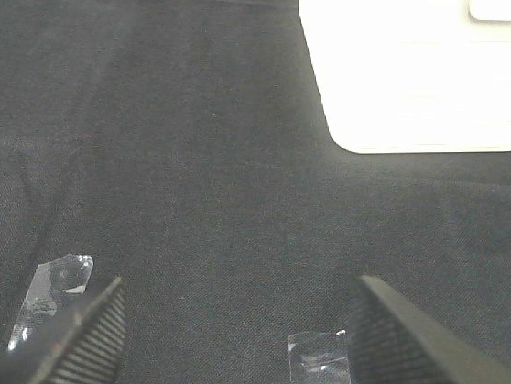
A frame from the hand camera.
Operator: Where in the image can you see the black table cloth?
Robot: (52, 291)
